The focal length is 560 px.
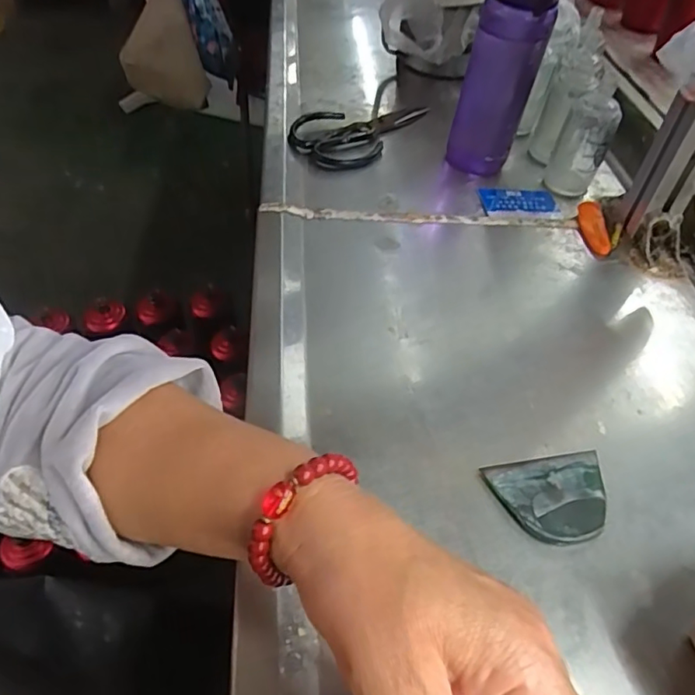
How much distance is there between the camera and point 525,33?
0.556m

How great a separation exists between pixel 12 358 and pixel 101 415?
0.070m

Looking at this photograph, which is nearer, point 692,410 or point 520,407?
point 692,410

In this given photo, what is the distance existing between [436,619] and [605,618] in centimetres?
21.0

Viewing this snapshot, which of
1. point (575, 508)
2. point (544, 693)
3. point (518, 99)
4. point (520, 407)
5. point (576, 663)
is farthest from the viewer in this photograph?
point (520, 407)

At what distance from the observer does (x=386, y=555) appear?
18.2 cm

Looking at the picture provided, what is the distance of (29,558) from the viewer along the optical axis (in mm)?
303

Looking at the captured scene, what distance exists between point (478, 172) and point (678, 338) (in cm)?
28.3

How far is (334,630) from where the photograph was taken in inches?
6.76

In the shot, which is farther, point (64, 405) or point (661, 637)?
point (661, 637)

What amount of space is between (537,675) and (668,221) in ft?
1.717

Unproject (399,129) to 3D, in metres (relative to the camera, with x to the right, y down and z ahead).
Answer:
(0.066, -0.274, 0.702)

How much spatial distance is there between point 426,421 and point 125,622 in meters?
0.522

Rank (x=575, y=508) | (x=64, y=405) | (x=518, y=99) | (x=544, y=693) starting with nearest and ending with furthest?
(x=544, y=693)
(x=64, y=405)
(x=575, y=508)
(x=518, y=99)

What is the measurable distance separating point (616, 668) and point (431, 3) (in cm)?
71.8

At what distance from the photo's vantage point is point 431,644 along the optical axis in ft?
0.539

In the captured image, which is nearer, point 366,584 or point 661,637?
point 366,584

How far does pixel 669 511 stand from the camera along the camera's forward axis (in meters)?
0.381

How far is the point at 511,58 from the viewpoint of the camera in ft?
1.877

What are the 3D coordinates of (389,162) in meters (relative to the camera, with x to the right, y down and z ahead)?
(0.048, -0.216, 0.651)

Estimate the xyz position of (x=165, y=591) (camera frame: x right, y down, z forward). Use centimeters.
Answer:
(-14.5, 19.5, 44.6)

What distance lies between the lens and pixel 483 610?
0.172m

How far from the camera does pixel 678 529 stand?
37.2cm
